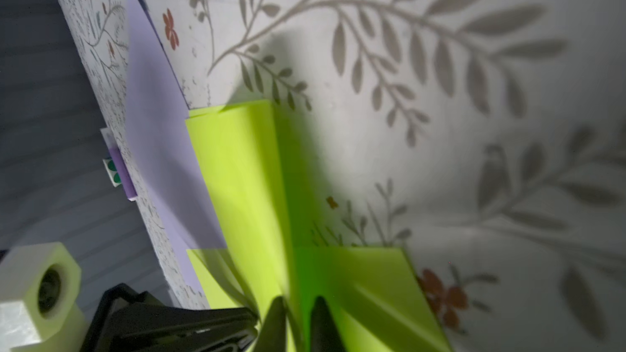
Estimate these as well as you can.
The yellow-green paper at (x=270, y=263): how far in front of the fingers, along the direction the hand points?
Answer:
1.5 cm
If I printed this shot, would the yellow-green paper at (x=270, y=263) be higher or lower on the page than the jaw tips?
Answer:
Higher
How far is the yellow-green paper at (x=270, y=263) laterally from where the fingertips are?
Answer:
Left by 1.2 cm
